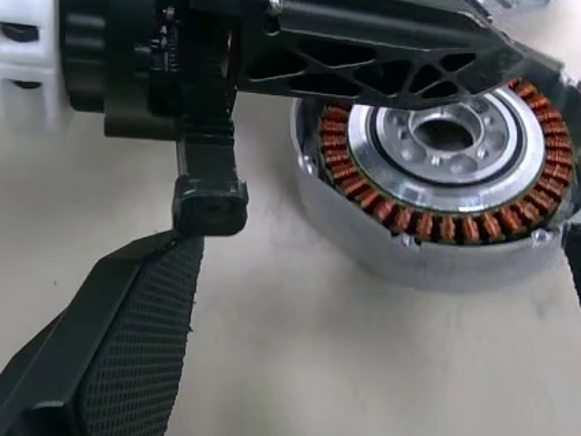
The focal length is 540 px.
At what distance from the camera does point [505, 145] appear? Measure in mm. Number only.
157
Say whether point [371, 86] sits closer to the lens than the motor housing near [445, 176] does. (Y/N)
Y
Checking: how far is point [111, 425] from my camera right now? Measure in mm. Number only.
65
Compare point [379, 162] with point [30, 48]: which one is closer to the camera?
point [30, 48]
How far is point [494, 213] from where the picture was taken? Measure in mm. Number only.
147
